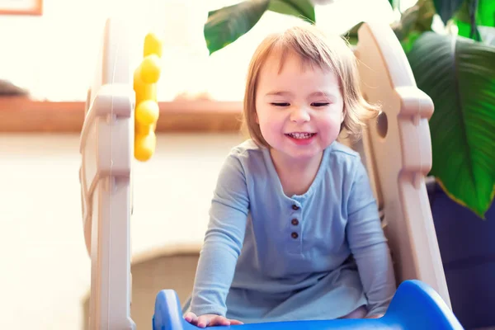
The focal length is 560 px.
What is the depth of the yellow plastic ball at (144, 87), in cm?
79.1
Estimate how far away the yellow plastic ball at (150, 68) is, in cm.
74.9
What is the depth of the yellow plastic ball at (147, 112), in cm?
76.6
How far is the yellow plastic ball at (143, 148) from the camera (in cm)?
77.7
